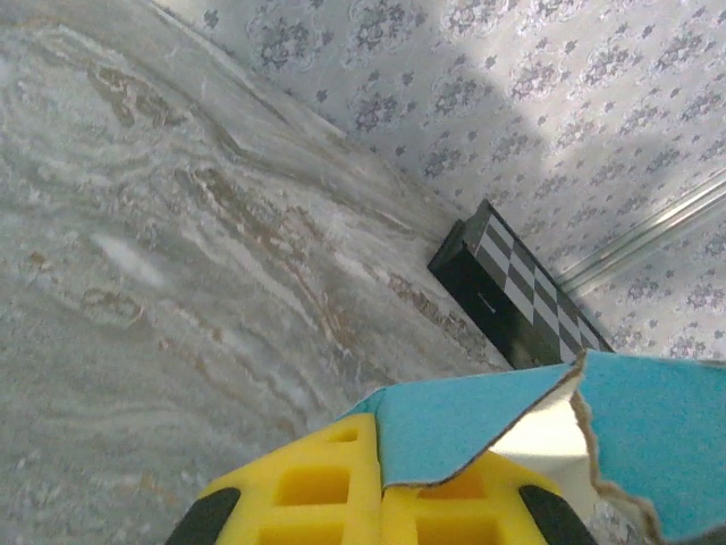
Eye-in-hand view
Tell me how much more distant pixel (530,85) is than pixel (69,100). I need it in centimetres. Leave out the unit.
26.3
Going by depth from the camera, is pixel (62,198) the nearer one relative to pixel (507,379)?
no
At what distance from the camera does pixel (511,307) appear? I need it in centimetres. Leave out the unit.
39.1
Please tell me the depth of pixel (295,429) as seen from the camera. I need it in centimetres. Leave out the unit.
20.0
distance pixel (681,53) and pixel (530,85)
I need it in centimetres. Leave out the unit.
18.1
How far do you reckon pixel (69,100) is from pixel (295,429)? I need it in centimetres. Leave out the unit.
19.5
